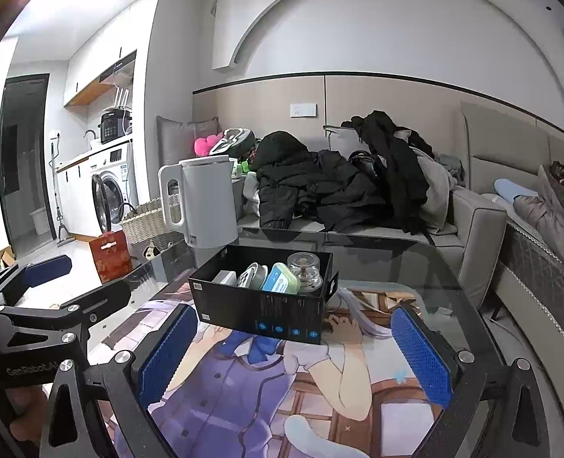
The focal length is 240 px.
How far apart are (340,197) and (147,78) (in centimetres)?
141.3

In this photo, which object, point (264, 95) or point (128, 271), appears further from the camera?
point (264, 95)

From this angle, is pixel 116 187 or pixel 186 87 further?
pixel 186 87

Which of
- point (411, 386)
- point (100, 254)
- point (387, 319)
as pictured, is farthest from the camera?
point (100, 254)

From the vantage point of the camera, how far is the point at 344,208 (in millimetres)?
917

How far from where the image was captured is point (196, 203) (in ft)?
1.795

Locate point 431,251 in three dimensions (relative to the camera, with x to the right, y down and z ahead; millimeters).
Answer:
(373, 53, 507)

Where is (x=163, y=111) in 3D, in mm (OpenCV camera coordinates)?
(-820, -812, 1338)

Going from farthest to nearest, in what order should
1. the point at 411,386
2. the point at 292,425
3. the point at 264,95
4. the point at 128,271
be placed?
the point at 264,95
the point at 128,271
the point at 411,386
the point at 292,425

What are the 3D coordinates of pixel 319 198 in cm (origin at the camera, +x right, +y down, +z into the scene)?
(16.1, -13.3, 102.0)

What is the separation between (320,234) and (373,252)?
0.169 metres

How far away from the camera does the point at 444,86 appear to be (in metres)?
1.080

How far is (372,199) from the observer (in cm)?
87.8

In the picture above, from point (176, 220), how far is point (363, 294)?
105.6cm

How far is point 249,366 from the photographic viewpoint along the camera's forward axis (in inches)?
9.32

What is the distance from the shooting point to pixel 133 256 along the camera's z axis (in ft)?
4.346

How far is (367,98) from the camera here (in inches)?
50.51

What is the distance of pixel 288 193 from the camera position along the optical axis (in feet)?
3.345

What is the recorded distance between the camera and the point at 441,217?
0.834m

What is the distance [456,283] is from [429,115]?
1323mm

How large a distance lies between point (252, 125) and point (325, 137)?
522 mm

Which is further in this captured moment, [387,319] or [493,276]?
[493,276]

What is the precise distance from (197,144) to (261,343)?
55.42 inches
